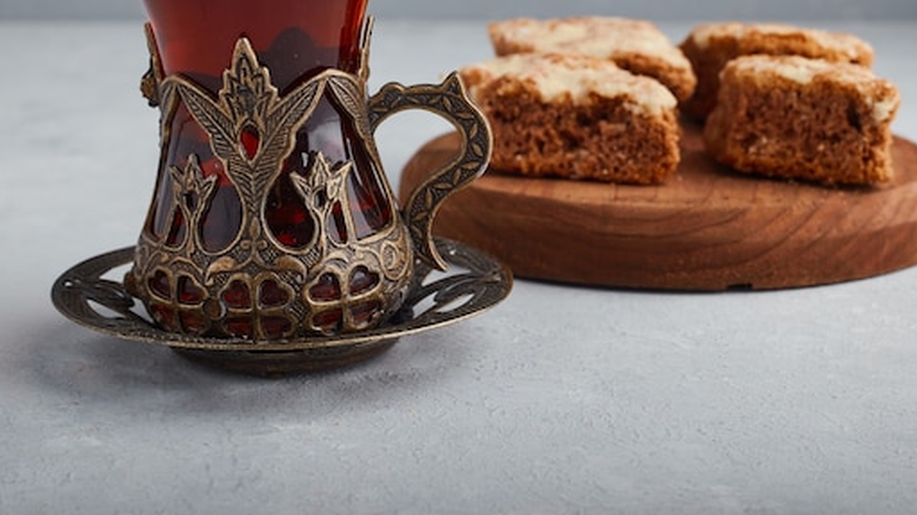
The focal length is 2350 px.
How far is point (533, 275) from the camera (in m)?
0.665
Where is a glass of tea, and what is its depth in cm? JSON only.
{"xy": [279, 130], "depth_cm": 54.9}
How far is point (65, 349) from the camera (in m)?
0.593
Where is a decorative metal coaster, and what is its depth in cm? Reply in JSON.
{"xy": [298, 354], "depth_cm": 56.1}
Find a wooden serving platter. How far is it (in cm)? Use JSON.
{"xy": [697, 221], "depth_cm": 65.6}
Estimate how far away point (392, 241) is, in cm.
56.8
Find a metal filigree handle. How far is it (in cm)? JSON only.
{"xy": [449, 173], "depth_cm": 57.0}
